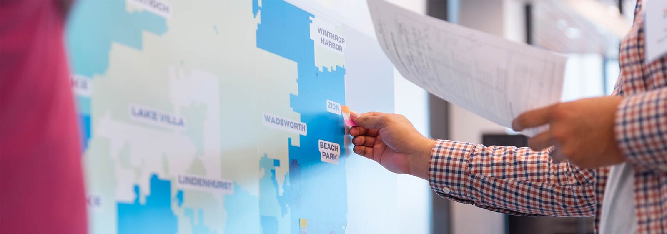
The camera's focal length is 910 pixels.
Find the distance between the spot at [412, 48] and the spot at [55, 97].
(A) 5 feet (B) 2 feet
B

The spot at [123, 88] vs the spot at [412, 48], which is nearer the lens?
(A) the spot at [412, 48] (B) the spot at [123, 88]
B

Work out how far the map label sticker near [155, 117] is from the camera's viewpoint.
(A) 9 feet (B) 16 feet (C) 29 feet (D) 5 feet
D

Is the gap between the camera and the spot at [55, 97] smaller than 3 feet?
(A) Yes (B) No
B

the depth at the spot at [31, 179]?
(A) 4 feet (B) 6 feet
A

